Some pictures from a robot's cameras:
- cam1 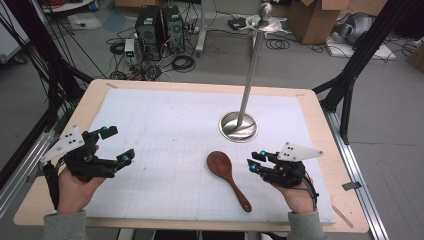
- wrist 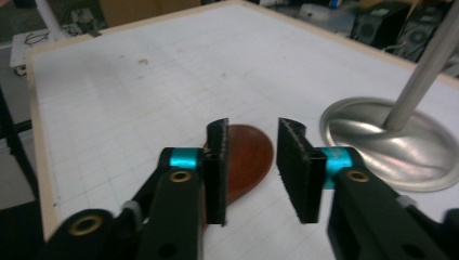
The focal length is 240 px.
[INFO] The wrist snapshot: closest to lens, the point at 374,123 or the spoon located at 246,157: the spoon located at 246,157
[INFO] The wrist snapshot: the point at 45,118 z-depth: 318 mm
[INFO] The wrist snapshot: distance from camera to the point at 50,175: 247 mm
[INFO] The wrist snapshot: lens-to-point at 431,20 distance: 1338 mm
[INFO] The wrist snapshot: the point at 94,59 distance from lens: 440 mm
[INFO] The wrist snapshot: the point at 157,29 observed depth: 539 mm
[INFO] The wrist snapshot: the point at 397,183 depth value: 223 mm
